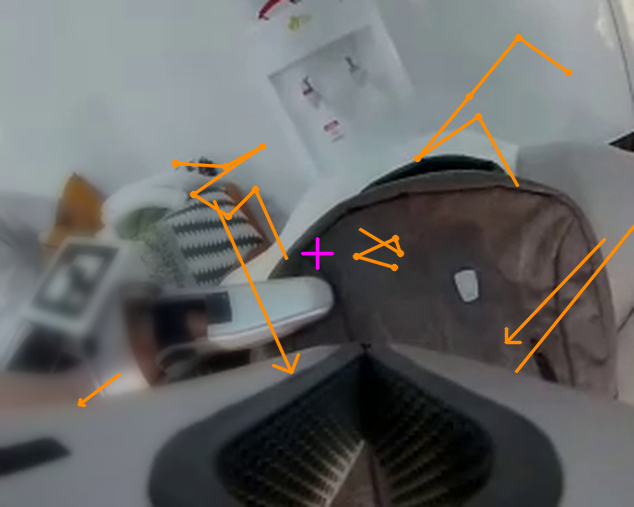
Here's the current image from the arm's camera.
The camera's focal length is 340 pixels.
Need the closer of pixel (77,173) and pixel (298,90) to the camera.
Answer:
Pixel (298,90)
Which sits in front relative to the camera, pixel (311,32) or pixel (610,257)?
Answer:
Pixel (610,257)
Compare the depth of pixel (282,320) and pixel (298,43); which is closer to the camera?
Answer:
Pixel (282,320)
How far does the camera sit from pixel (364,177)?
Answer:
0.595 m
